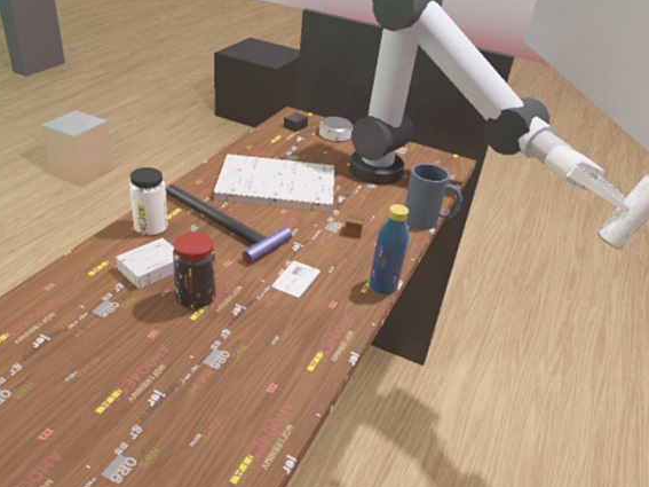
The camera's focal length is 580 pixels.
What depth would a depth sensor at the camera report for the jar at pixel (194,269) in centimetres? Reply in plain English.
The jar at pixel (194,269) sits about 89 centimeters away.
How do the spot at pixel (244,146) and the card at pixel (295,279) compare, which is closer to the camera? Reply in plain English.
Should be the card at pixel (295,279).
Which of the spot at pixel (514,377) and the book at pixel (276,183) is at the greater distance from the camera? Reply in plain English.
The spot at pixel (514,377), I'd say.
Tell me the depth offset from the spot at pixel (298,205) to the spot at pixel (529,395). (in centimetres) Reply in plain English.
76 centimeters, approximately.
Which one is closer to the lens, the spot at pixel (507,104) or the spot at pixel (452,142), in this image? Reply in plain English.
Going with the spot at pixel (507,104).
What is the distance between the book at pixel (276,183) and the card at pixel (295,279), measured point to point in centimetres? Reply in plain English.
Roughly 30 centimeters in a straight line.
